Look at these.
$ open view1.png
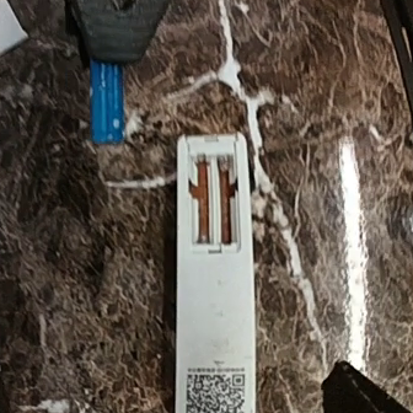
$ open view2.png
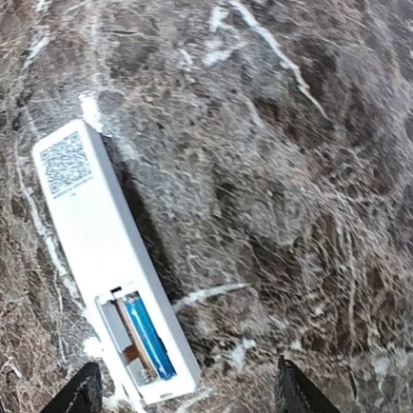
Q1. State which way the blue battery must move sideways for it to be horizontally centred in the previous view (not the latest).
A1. right

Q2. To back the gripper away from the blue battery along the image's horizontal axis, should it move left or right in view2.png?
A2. right

